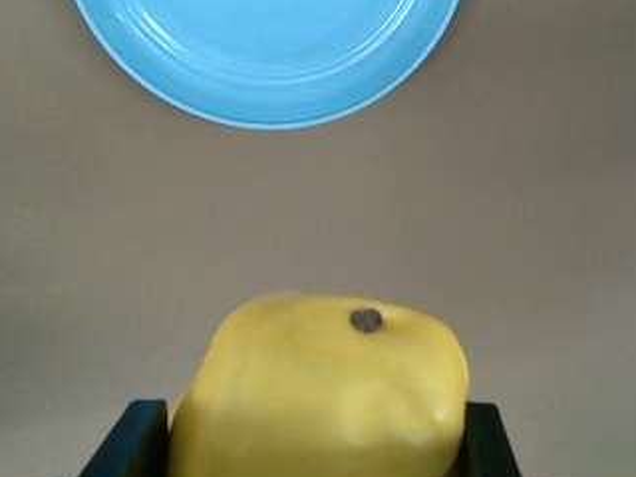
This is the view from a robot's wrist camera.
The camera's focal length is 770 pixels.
Give the depth of the potato located at (313,442) relative to the camera.
a) 14.3 centimetres b) 24.7 centimetres

a) 14.3 centimetres

How far off is the spot at pixel (215,436) from whoever took this picture?
a) 8.3 centimetres b) 27.1 centimetres c) 15.0 centimetres d) 48.7 centimetres

c) 15.0 centimetres

What's the range from the camera to the spot at pixel (364,148)?
a) 44.6 centimetres b) 95.1 centimetres

a) 44.6 centimetres

What's the camera depth reading for the spot at pixel (438,285)?
a) 50.1 centimetres b) 19.8 centimetres c) 79.7 centimetres d) 31.5 centimetres

a) 50.1 centimetres

How far from the camera would you say the spot at pixel (450,140) is?
a) 75.2 centimetres b) 44.5 centimetres c) 126.9 centimetres d) 26.4 centimetres

b) 44.5 centimetres

depth of the spot at pixel (142,446)
a) 14.6 centimetres b) 23.6 centimetres

a) 14.6 centimetres

Compute the depth of the spot at pixel (106,324) in camera coordinates.
a) 50.9 centimetres b) 31.6 centimetres

a) 50.9 centimetres

Tell me how far into the scene the spot at pixel (207,464) sits, measured from the camera.
a) 8.9 centimetres b) 15.0 centimetres c) 25.2 centimetres d) 5.3 centimetres

b) 15.0 centimetres

